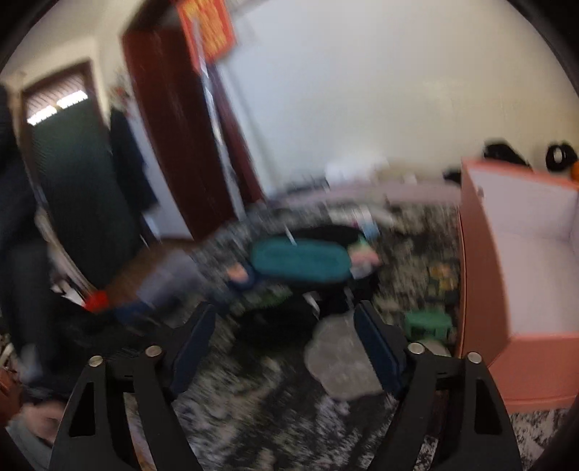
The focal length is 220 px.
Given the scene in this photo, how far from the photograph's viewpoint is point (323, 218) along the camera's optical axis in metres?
0.485

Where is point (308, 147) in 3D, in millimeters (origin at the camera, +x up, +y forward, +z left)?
(349, 727, -85)

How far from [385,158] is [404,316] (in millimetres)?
551

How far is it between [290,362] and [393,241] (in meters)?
0.261

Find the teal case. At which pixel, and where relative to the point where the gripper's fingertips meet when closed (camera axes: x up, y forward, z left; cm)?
(300,259), offset (1.7, 19.9, -2.4)

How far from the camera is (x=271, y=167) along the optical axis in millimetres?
856

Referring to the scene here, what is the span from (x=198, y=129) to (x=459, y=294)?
1831mm

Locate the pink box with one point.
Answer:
[521, 275]

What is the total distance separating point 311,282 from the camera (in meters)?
0.302

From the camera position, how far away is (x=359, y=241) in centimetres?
35.6

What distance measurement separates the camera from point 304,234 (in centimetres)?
39.0

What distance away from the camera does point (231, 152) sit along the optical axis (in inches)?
34.62

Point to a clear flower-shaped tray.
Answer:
(337, 359)

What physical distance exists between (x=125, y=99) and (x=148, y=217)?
4.158 ft

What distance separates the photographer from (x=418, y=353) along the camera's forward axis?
6.3cm

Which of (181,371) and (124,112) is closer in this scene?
(181,371)

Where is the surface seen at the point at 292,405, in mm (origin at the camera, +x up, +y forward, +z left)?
(-160, 183, -8)

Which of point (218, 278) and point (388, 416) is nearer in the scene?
point (388, 416)

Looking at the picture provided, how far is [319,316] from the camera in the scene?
10.27 inches

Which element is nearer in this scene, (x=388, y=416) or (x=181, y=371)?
(x=181, y=371)
